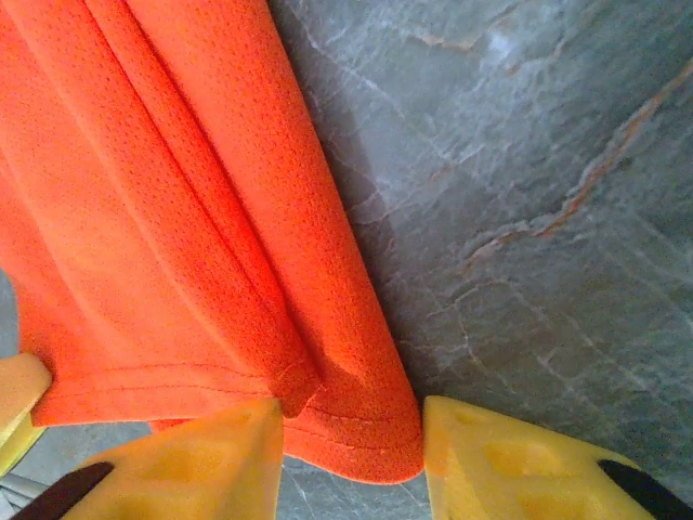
**Which one is more in the foreground, the spot at pixel x=622, y=217 or the spot at pixel x=341, y=437?**
the spot at pixel x=622, y=217

**I want to know how far the spot at pixel x=298, y=382 is from the camera.**
approx. 3.7 inches

**Tell me how far into the scene the spot at pixel x=408, y=181 sits, measured from the camera.**
approx. 3.0 inches

**How far into the scene is the spot at pixel x=178, y=195, counting from the camera?**
approx. 3.5 inches

**which one closer to camera, the spot at pixel x=105, y=394 or the spot at pixel x=549, y=394?**
the spot at pixel x=549, y=394

